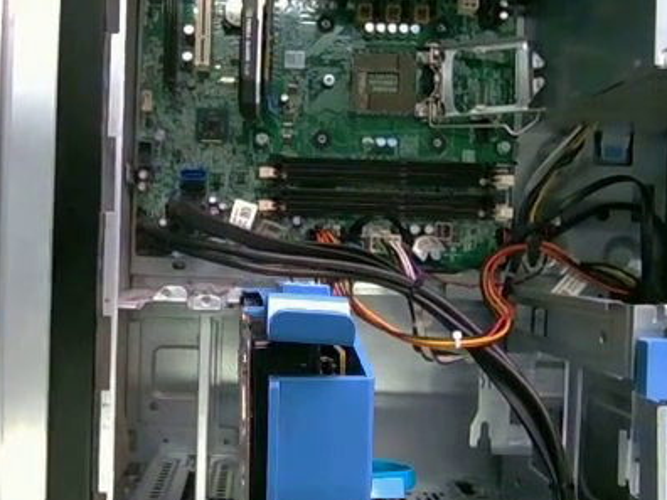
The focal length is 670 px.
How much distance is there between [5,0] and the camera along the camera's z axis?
430 millimetres

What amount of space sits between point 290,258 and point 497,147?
0.170 m

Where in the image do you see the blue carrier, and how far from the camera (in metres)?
[317,418], 0.135 metres

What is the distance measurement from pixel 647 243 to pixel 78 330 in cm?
36.5

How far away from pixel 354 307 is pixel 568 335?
114 mm

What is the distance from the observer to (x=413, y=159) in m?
0.443

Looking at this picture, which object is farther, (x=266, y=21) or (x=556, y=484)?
(x=266, y=21)

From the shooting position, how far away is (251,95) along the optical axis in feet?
1.194

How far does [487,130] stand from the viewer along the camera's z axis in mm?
449

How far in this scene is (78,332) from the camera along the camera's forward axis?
10.51 inches

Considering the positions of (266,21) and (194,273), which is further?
(194,273)

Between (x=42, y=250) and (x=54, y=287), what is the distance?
185mm

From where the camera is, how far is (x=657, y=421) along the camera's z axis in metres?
0.272

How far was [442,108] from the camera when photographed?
0.442m

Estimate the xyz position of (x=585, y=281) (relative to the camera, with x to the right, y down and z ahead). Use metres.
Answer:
(0.148, 0.019, 0.415)

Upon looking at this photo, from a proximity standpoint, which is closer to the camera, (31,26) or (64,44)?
(64,44)

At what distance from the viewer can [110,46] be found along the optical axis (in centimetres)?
27.5

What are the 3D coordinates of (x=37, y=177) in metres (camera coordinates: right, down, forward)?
(-0.200, -0.049, 0.432)
